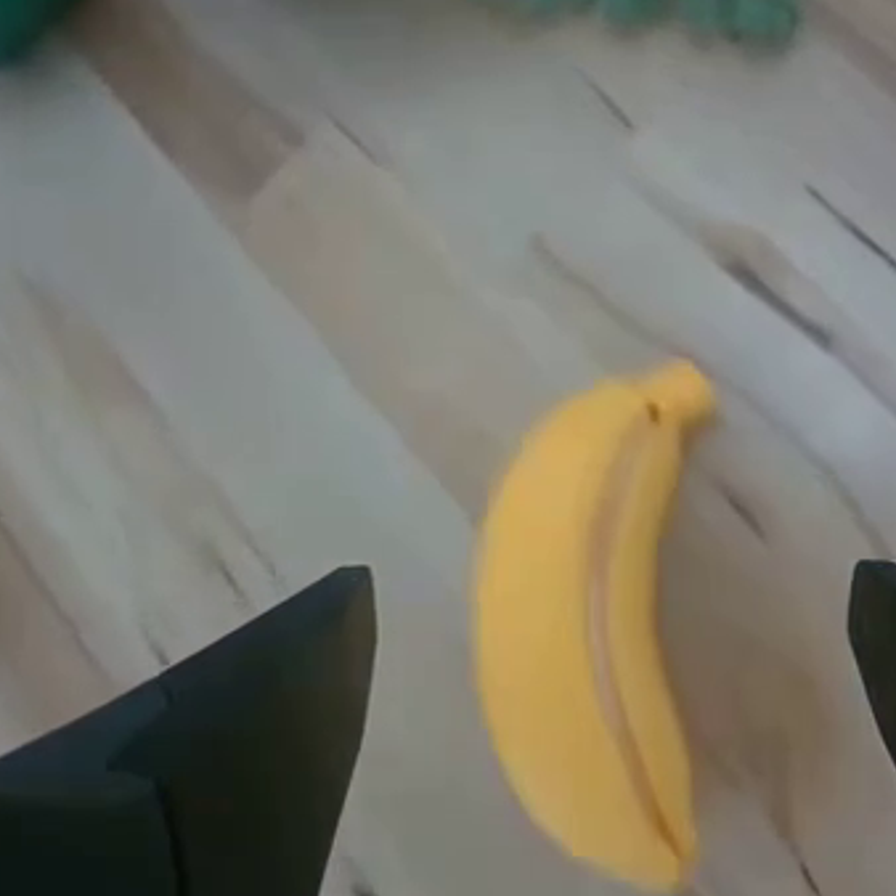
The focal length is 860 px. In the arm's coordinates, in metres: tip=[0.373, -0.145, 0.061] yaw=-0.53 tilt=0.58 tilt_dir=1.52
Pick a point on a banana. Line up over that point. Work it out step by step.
Banana: pixel (573, 693)
Where the gripper would land: (683, 587)
Error right in the picture ≈ -0.016 m
Error up in the picture ≈ -0.019 m
Picture right, in the arm's axes = (cos(yaw), sin(yaw)) = (cos(-0.53), sin(-0.53)) = (0.863, -0.506)
Picture up, in the arm's axes = (-sin(yaw), cos(yaw)) = (0.506, 0.863)
Move = error right · picture right + error up · picture up = -0.016 · (0.863, -0.506) + (-0.019) · (0.506, 0.863) = (-0.023, -0.008) m
Target = tip + move = (0.373, -0.145) + (-0.023, -0.008) = (0.350, -0.153) m
Length of the move = √((-0.023)² + (-0.008)²) = 0.024 m
Already lined up (within 0.02 m)? 0.024 ≥ 0.02, so no
